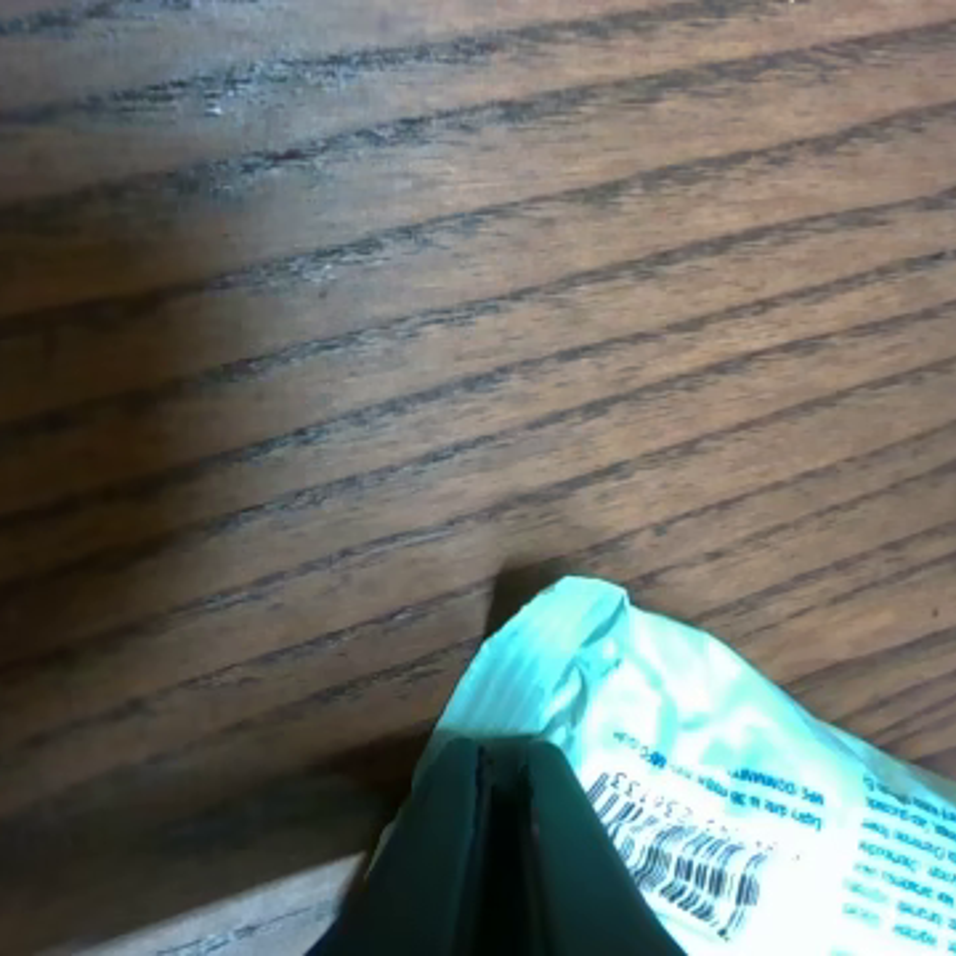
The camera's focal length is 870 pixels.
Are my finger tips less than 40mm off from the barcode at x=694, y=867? Yes.
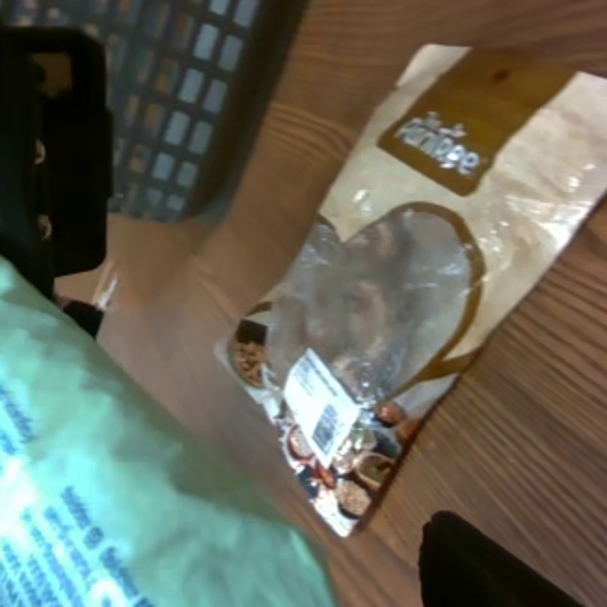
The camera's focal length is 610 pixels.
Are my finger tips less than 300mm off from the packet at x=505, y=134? Yes.
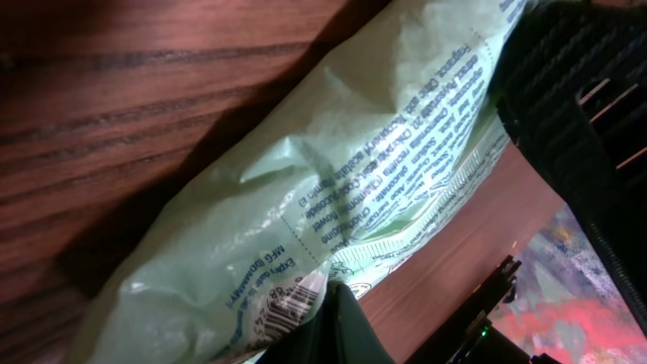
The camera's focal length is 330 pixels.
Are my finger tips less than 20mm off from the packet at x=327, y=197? No.
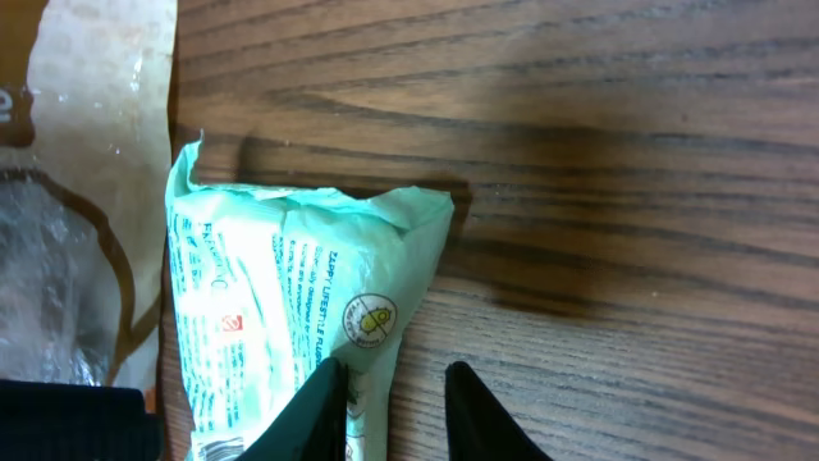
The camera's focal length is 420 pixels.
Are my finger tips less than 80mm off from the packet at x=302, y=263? Yes.
